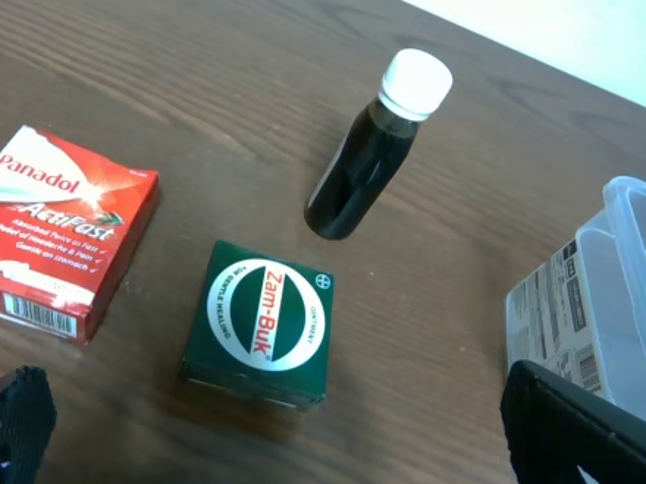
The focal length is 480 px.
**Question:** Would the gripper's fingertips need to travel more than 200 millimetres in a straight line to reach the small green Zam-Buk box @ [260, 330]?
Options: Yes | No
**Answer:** No

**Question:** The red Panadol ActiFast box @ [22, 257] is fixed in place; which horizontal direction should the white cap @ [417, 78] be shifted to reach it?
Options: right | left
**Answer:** left

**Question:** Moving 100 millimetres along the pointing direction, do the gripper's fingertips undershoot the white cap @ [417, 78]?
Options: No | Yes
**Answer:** Yes

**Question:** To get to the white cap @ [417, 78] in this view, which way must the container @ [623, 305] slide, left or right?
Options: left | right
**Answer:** left

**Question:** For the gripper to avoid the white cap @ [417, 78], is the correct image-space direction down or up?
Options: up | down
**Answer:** down

